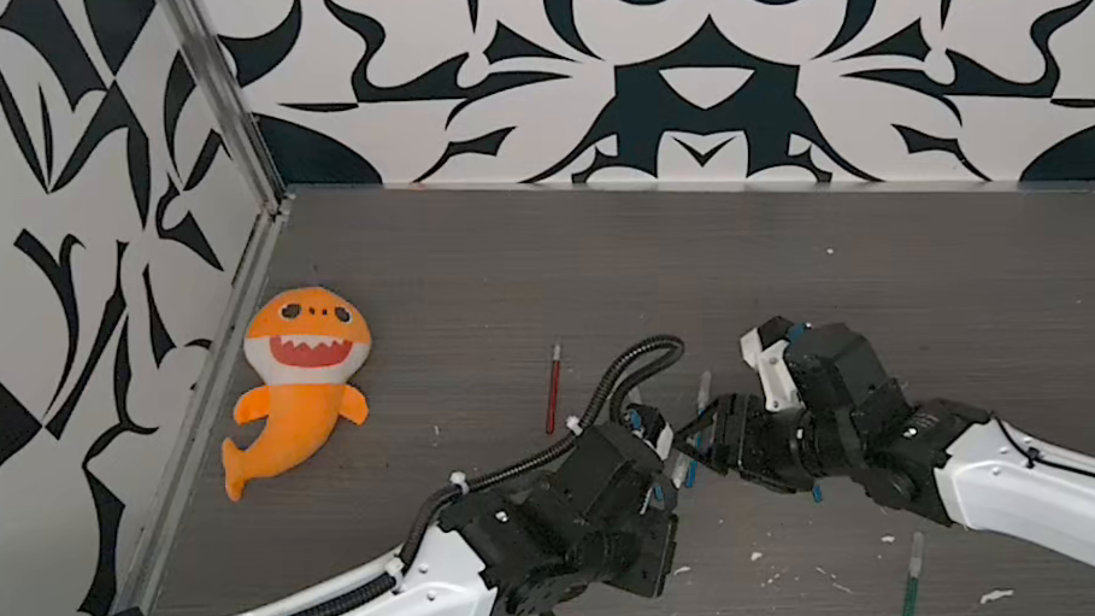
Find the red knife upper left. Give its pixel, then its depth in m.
(551, 408), 1.012 m
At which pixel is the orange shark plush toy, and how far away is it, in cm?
(305, 346), 96.6 cm
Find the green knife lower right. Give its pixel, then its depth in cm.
(912, 582), 89.4 cm
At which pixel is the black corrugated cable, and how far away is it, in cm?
(393, 574), 52.0 cm
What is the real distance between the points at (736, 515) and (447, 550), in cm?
42.8
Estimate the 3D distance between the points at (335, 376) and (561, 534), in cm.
45.7
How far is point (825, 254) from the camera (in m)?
1.168
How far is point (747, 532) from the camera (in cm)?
92.7
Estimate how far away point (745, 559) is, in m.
0.910
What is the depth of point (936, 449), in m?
0.627
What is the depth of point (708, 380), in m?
1.032
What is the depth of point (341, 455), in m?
0.986
